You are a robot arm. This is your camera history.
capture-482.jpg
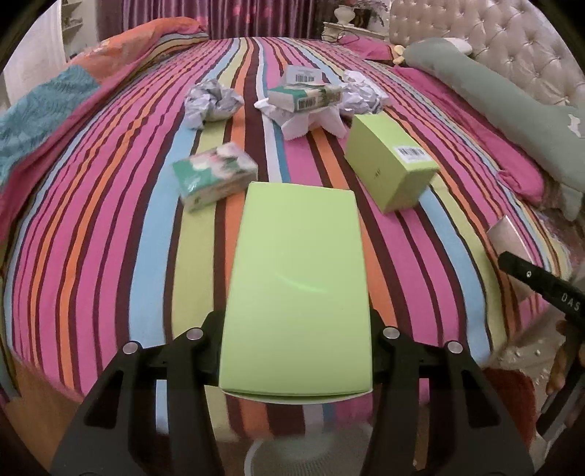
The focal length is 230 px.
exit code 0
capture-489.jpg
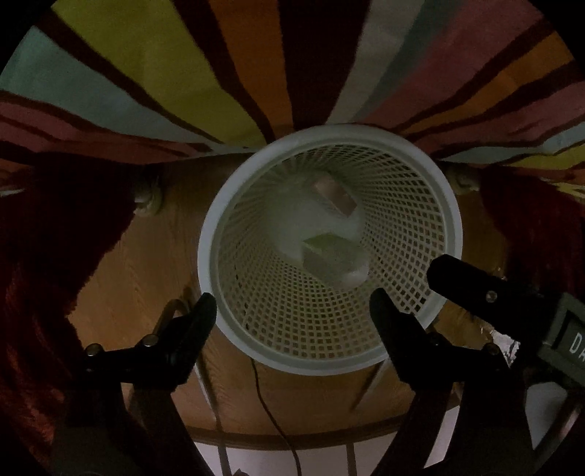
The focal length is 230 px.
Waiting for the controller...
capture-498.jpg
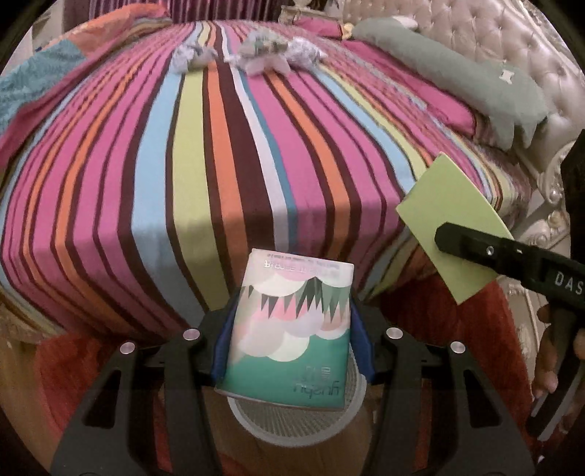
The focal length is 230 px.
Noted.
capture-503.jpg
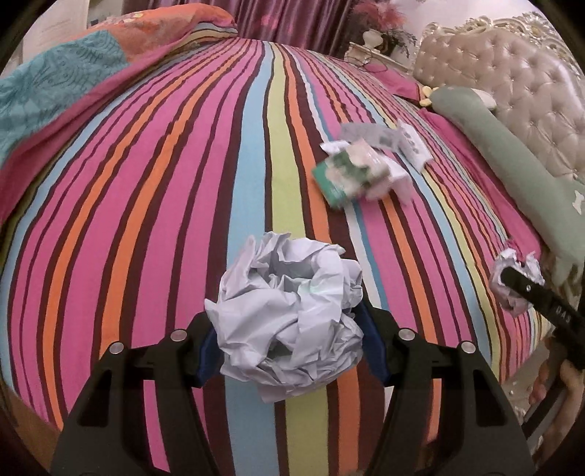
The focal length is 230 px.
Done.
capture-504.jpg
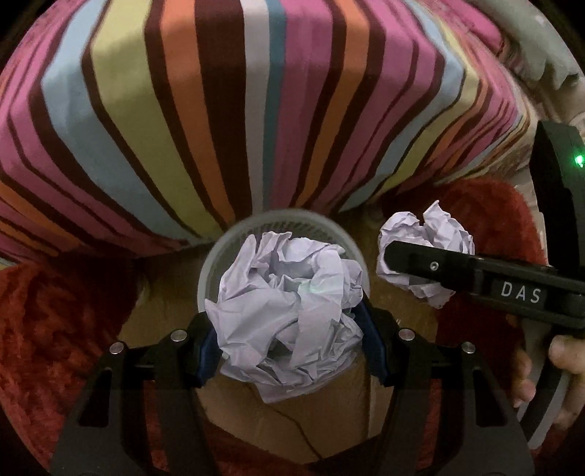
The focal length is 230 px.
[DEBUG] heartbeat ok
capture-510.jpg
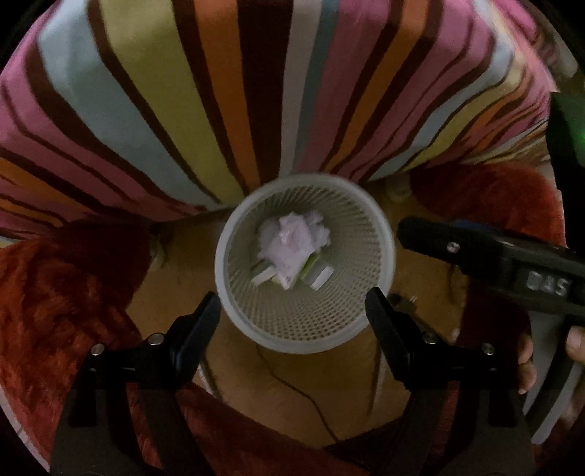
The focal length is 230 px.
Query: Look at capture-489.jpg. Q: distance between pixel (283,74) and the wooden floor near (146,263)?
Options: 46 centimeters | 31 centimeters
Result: 46 centimeters
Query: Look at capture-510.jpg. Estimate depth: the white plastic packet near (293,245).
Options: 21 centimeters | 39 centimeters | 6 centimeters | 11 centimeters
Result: 39 centimeters
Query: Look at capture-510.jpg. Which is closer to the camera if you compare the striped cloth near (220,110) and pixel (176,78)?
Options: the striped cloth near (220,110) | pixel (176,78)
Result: pixel (176,78)
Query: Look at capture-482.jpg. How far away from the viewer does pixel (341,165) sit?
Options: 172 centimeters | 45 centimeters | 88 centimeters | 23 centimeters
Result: 23 centimeters
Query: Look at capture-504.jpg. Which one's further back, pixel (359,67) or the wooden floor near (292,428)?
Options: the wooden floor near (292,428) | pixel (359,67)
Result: the wooden floor near (292,428)
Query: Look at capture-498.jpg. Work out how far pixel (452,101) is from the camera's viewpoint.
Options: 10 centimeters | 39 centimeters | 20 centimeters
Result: 39 centimeters
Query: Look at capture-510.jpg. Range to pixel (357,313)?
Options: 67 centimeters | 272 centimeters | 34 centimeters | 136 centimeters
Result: 34 centimeters
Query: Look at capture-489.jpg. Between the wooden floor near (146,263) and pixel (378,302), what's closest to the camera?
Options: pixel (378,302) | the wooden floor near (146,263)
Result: pixel (378,302)
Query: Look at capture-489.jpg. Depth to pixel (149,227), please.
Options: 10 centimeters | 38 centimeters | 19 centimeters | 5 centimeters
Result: 38 centimeters
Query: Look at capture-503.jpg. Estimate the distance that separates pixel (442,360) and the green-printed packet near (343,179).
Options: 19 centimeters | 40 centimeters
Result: 19 centimeters
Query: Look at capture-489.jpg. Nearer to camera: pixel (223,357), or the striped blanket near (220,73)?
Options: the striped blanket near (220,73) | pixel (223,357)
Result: the striped blanket near (220,73)
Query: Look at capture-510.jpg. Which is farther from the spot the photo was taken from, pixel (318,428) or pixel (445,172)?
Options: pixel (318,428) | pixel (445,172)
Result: pixel (318,428)
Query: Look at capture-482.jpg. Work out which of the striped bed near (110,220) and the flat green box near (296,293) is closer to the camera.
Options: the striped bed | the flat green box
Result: the flat green box
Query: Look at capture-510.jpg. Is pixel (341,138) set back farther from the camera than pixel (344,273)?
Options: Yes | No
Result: No
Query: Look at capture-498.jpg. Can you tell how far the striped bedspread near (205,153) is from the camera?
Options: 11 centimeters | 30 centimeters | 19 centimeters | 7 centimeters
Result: 19 centimeters
